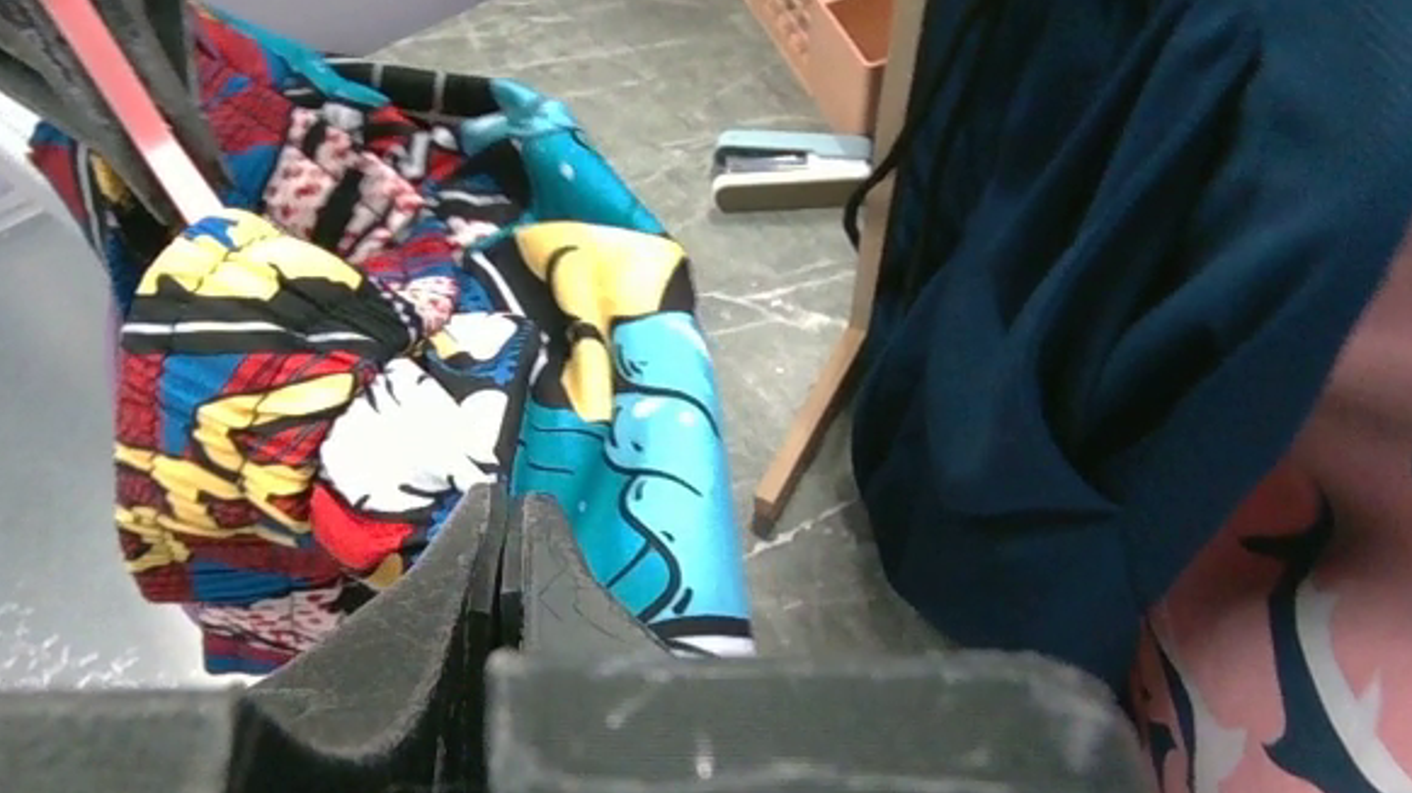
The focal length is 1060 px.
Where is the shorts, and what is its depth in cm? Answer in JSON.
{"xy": [336, 362], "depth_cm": 16.7}
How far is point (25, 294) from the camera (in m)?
0.76
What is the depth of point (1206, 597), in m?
0.35
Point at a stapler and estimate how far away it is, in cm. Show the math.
Position in the image: (789, 168)
Endpoints: (792, 132), (792, 209)
Size in pixels = 209 − 132 = 77 px
True size ≈ 5.2 cm
Distance = focal length × true size / size in pixels = 1060 × 5.2 / 77 = 71.6 cm
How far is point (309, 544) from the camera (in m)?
0.17
